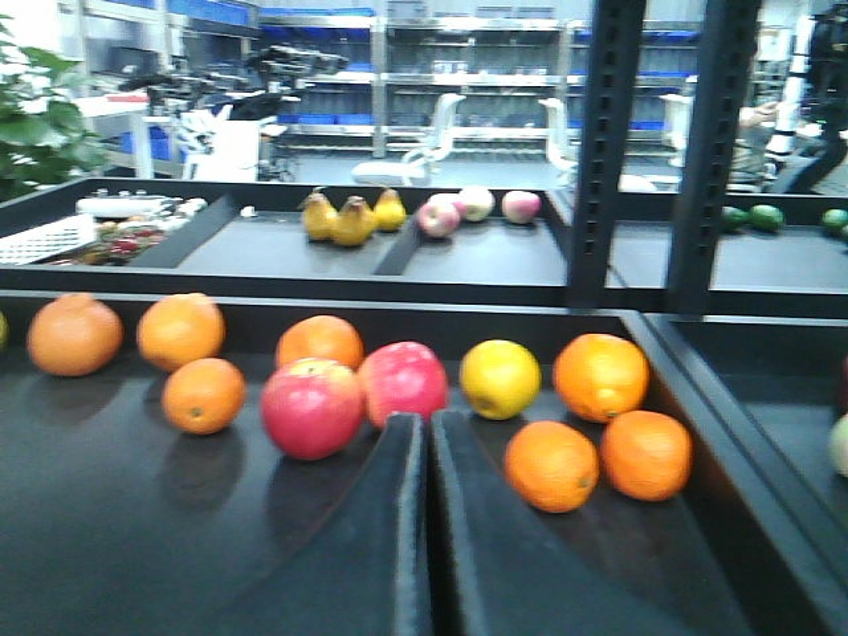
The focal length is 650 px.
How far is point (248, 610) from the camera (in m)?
0.063
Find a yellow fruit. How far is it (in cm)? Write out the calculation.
Position in the image: (498, 371)
Endpoints: (467, 399), (533, 355)
Size in pixels = sqrt((533 - 467)**2 + (399 - 355)**2) = 79 px
Real size ~ 8.4 cm
Distance from the camera = focal length * real size / size in pixels = 650 * 8.4 / 79 = 69.1 cm
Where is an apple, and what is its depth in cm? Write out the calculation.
Position in the image: (313, 398)
Endpoints: (260, 408), (363, 408)
Size in pixels = 363 - 260 = 103 px
Real size ~ 9.5 cm
Distance from the camera = focal length * real size / size in pixels = 650 * 9.5 / 103 = 60.0 cm
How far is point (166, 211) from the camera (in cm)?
145.8
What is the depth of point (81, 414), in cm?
67.3
